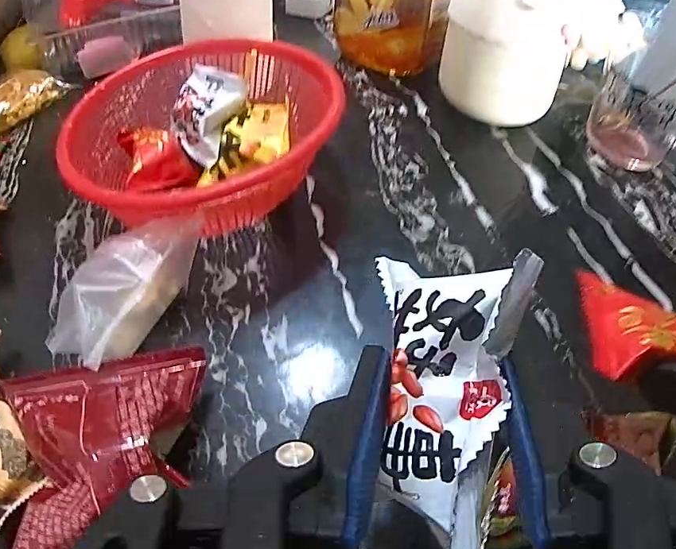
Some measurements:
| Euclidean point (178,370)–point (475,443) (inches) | 5.4 |
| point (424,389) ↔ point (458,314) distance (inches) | 0.8 |
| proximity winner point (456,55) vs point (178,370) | point (178,370) |
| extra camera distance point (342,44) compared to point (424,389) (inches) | 11.9 |
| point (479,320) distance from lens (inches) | 4.3 |
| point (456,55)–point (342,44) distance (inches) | 4.9 |
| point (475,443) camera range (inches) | 3.9 |
